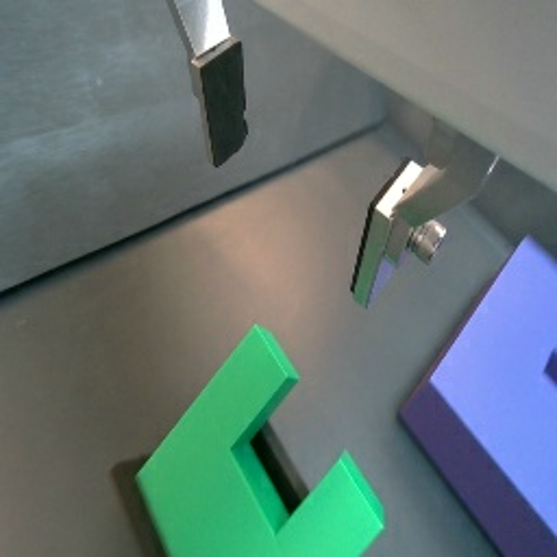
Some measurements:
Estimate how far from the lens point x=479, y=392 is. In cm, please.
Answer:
Roughly 26.0 cm.
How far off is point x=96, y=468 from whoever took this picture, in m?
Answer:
Roughly 0.224 m.
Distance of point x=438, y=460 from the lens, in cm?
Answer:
Roughly 27.2 cm.
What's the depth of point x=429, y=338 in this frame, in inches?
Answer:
Roughly 13.7 in.
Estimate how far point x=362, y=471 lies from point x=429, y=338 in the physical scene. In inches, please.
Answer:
Roughly 5.5 in.
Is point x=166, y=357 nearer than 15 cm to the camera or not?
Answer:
No.
